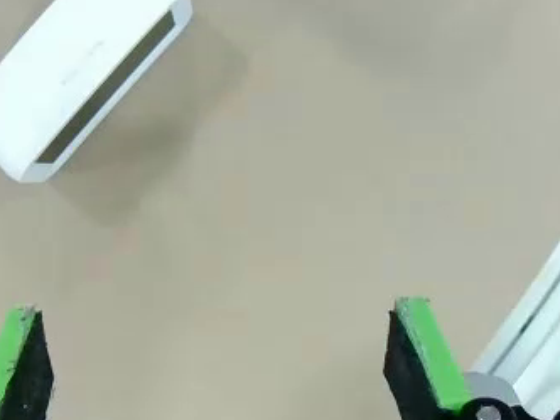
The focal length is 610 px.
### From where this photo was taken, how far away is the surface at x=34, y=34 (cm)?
28.0

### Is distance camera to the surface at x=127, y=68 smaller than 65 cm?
Yes

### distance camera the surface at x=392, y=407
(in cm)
38.7

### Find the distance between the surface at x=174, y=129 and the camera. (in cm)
36.0

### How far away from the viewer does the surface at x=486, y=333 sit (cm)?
39.0

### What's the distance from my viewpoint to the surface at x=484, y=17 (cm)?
37.5

